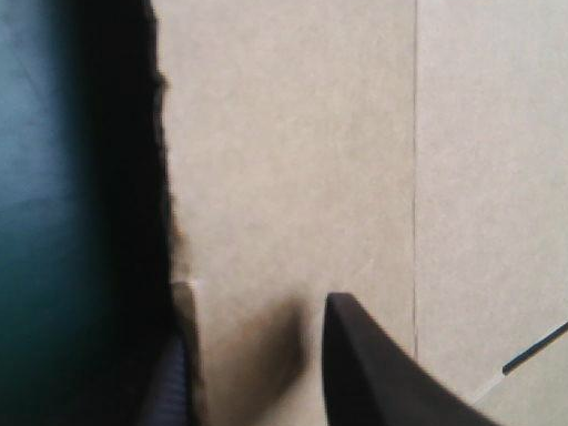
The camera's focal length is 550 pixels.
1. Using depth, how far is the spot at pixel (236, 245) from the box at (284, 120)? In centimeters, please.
Just about 3.1 centimeters.
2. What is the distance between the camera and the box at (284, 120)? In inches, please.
I'd estimate 4.9 inches.
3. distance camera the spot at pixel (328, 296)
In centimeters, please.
Somewhere near 11.6 centimeters.
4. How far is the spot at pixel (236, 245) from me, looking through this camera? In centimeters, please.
It's roughly 11.7 centimeters from the lens.
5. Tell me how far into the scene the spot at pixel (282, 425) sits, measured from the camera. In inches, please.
It's 5.4 inches away.
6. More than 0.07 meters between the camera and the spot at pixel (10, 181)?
Yes
